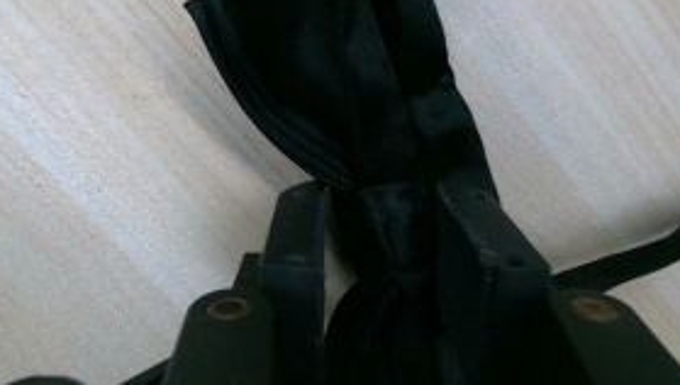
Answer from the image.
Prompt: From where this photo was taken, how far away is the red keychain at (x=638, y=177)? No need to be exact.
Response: The camera can't see the red keychain from here.

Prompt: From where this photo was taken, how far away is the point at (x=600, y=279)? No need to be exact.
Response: 0.12 metres

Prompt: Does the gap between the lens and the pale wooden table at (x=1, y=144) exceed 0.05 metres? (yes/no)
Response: yes

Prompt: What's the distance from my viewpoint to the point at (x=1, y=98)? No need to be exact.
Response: 0.10 metres

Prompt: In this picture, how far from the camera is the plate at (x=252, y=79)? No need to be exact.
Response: There isn't a plate in this view.

